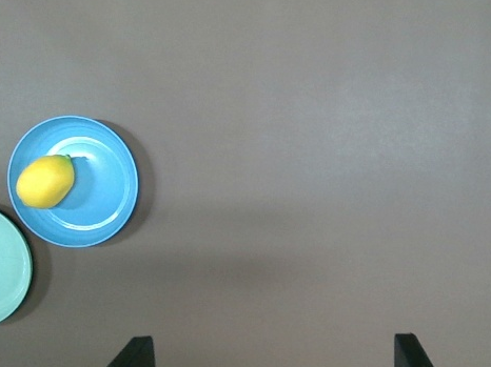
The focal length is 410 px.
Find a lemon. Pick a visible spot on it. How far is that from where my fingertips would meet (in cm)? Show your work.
Where the fingertips would meet: pixel (276, 340), depth ~ 16.4 cm
Lemon: pixel (45, 180), depth ~ 57.2 cm
Forward = object depth - fingertip depth = 57.2 - 16.4 = 40.8 cm
Right of the fingertips ~ -35.3 cm
Down from the fingertips ~ -7.6 cm
Straight-line distance = sqrt(forward**2 + right**2 + down**2) = sqrt(40.8**2 + (-35.3)**2 + (-7.6)**2) = 54.5 cm
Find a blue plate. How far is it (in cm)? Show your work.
Location: (97, 206)
Edge pixels: (7, 181), (137, 181)
Span in pixels = 137 - 7 = 130 px
True span ~ 19.9 cm
Distance = focal length * true span / span in pixels = 410 * 19.9 / 130 = 62.8 cm
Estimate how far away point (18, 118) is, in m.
0.63
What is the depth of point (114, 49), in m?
0.62
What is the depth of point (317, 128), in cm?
61.7
